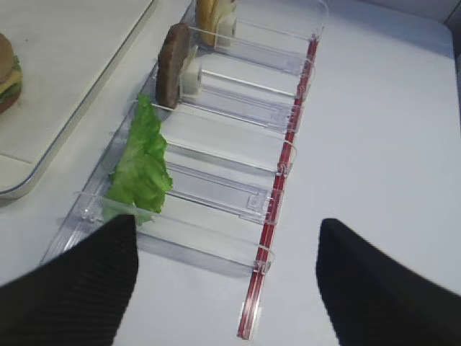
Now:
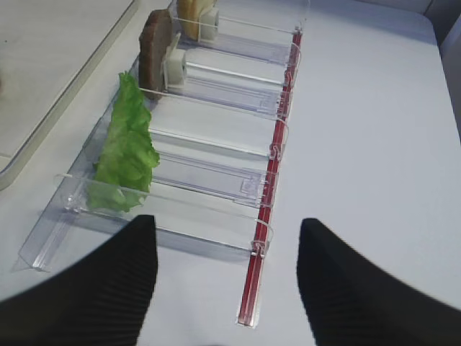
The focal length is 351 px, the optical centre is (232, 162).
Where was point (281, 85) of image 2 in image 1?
[293, 97]
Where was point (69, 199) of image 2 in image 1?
[86, 210]
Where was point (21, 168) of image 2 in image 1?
[42, 174]
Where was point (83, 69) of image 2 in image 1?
[101, 74]
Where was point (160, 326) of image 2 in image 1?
[167, 335]
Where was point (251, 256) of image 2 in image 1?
[253, 273]
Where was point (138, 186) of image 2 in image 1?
[151, 205]
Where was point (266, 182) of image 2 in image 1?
[271, 198]
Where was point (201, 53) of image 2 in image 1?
[216, 60]
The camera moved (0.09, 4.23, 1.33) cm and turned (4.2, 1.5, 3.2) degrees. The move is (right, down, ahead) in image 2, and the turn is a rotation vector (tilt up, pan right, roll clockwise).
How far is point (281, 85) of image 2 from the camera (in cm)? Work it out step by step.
In image 1: (293, 97)
Lens distortion: small
With the camera's turn undone = (293, 97) rotated by (-4.2, -1.5, -3.2) degrees = (280, 121)
Shift in y = 121 - 85 = 36 px
Pixels from centre = 121 - 162 = -41 px
Depth = (focal length * move down - pixels from centre * move ahead) / shift = (351 * 4.23 - (-41) * 1.33) / 36 = (1484.73 - (-54.53)) / 36 = 1539.26 / 36 = 42.8 cm
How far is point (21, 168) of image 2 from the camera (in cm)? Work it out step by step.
In image 1: (42, 174)
Lens distortion: small
With the camera's turn undone = (42, 174) rotated by (-4.2, -1.5, -3.2) degrees = (30, 211)
Shift in y = 211 - 168 = 43 px
Pixels from centre = 211 - 162 = 49 px
Depth = (focal length * move down - pixels from centre * move ahead) / shift = (351 * 4.23 - 49 * 1.33) / 43 = (1484.73 - 65.17) / 43 = 1419.56 / 43 = 33.0 cm
